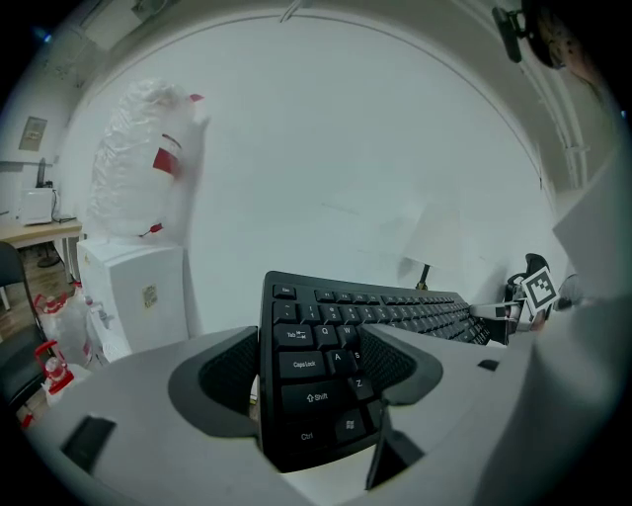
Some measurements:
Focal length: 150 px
Between the surface at <442, 232> and the surface at <350, 138>, the greater distance from the camera belongs to the surface at <350, 138>.
From where the picture was taken, the surface at <322, 241> is about 46.3 cm away.
Comparing the surface at <394, 202> with the surface at <452, 215>, the nearer to the camera is the surface at <452, 215>.
The surface at <377, 258> appears at a camera distance of 48.3 cm.
Seen from the camera, the surface at <187, 207> lies at a depth of 42.2 cm.
The 3D distance between the surface at <452, 215> and the surface at <350, 138> comes to 38.9 cm.
Straight-line distance, the surface at <187, 207> to the surface at <322, 241>: 49.7 cm.
Between the surface at <394, 202> and the surface at <442, 232>, the distance is 18.6 cm.
